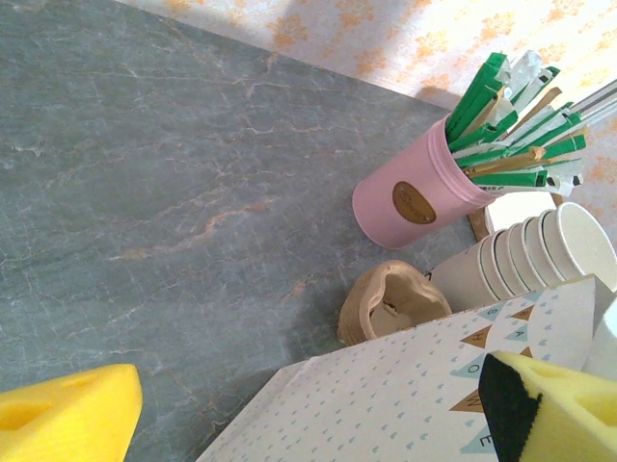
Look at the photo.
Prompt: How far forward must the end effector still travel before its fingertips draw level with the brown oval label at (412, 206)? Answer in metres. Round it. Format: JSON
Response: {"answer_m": 0.32}

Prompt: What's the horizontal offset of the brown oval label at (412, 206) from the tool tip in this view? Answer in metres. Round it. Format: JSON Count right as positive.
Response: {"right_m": 0.11}

